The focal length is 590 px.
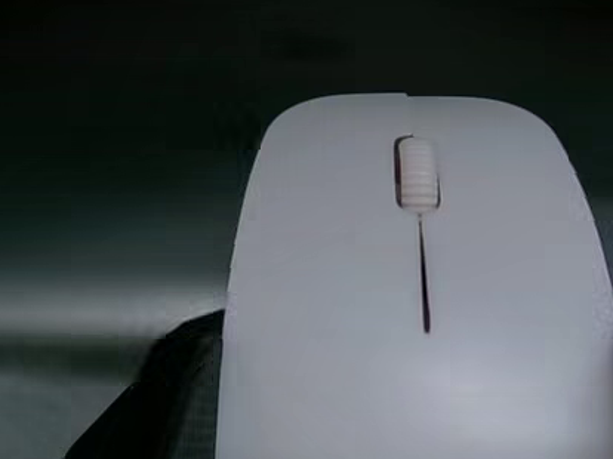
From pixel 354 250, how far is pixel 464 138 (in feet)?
0.099

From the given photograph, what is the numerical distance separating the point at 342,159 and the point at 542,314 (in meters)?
0.042

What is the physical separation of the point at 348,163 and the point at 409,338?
0.034 meters

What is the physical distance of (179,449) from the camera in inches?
2.65

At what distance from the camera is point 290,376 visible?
8.0cm

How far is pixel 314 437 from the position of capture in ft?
0.246

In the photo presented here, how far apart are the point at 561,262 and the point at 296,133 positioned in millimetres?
51

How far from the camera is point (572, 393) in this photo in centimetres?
7.5

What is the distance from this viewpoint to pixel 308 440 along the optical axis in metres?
0.075

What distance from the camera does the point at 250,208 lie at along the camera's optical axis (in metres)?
0.099

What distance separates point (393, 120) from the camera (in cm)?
10.6

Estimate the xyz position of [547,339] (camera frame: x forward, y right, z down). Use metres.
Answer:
(0.079, 0.034, 0.016)

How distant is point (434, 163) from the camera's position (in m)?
0.097

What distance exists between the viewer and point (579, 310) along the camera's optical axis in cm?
8.1

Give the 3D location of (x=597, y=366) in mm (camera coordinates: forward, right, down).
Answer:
(77, 41, 19)

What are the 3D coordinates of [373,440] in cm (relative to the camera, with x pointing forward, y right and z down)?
(7.4, 0.9, 2.7)

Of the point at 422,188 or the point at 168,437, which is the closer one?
the point at 168,437
